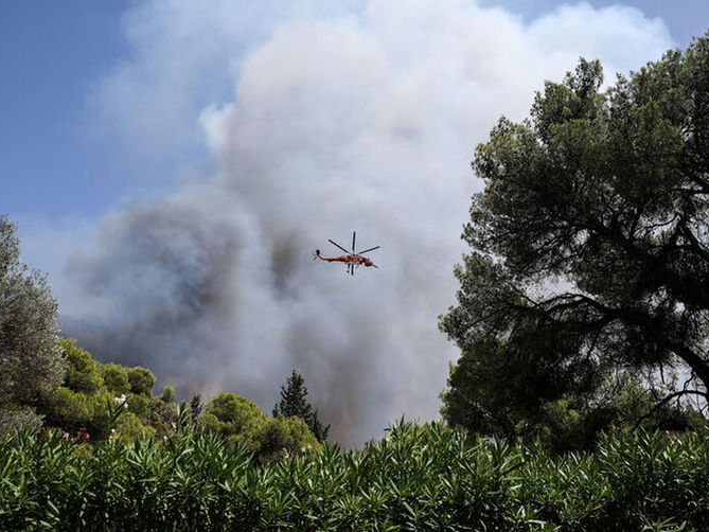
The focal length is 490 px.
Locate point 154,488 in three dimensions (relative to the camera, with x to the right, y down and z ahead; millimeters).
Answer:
(-1215, 1347, 2961)

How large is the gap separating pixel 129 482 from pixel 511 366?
13.3m

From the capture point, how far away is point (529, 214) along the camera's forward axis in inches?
558

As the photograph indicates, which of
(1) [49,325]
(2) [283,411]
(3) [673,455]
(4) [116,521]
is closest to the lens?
(4) [116,521]

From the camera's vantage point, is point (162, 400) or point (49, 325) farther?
point (162, 400)

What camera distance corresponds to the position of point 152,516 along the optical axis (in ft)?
9.73

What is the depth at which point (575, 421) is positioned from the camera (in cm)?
1595

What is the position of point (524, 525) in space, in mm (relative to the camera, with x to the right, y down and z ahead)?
(1096, 1676, 3200)

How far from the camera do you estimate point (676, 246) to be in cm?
1379

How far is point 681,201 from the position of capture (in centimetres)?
1471

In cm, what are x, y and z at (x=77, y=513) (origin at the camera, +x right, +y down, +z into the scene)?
(-163, 146, 287)

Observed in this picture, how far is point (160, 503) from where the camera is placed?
9.80ft

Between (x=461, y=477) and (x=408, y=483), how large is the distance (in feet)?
1.19

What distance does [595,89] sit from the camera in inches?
600

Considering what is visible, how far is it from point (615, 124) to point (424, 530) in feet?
41.5

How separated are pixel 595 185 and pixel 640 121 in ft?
5.88

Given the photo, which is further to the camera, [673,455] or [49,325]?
[49,325]

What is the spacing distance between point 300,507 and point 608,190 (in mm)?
13057

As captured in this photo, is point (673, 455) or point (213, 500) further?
point (673, 455)

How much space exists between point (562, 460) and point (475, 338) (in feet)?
38.9

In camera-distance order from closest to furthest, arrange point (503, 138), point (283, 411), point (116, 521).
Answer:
point (116, 521), point (503, 138), point (283, 411)

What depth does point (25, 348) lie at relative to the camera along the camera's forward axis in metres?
11.4

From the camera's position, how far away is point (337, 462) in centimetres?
350
